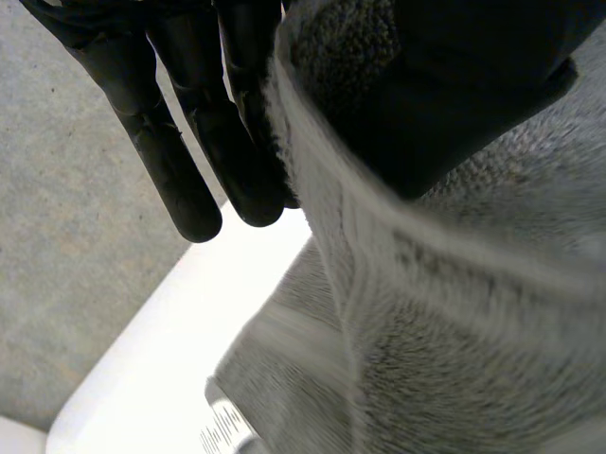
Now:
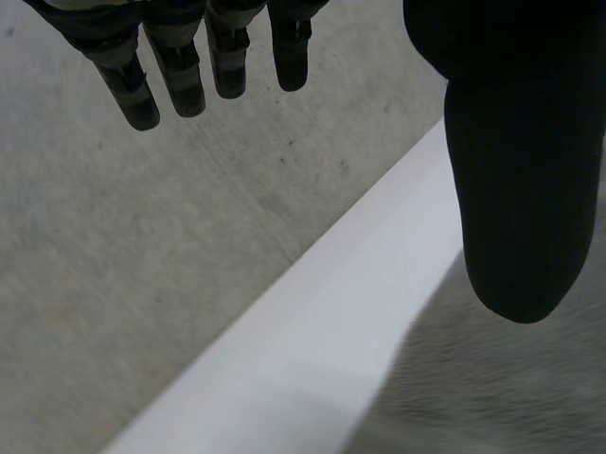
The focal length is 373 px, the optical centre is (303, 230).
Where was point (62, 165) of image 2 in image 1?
[25, 115]
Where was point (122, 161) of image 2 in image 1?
[77, 101]
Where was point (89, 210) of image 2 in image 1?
[61, 151]
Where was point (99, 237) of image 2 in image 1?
[77, 173]
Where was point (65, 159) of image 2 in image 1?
[26, 109]
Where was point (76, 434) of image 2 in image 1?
[103, 318]
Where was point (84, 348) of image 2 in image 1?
[91, 260]
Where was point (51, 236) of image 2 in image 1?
[37, 179]
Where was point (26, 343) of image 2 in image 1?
[47, 262]
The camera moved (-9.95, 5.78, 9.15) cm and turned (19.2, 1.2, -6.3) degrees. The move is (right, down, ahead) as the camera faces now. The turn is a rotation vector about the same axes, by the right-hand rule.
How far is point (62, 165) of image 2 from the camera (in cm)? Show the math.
In image 1: (25, 115)
Lens distortion: small
Without the rotation = (25, 115) rotated by (-19.2, -1.2, 6.3) degrees = (36, 214)
Parallax in y = 214 − 165 = 49 px
Pixels from centre = 214 − 230 = -16 px
Depth = (focal length × move down − pixels from centre × move ahead) / parallax = (373 × 5.78 − (-16) × 9.15) / 49 = (2155.94 − (-146.4)) / 49 = 2302.34 / 49 = 47.0 cm
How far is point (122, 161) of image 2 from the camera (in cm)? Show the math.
In image 1: (77, 101)
Lens distortion: small
Without the rotation = (77, 101) rotated by (-19.2, -1.2, 6.3) degrees = (90, 207)
Parallax in y = 207 − 161 = 46 px
Pixels from centre = 207 − 230 = -23 px
Depth = (focal length × move down − pixels from centre × move ahead) / parallax = (373 × 5.78 − (-23) × 9.15) / 46 = (2155.94 − (-210.45)) / 46 = 2366.39 / 46 = 51.4 cm
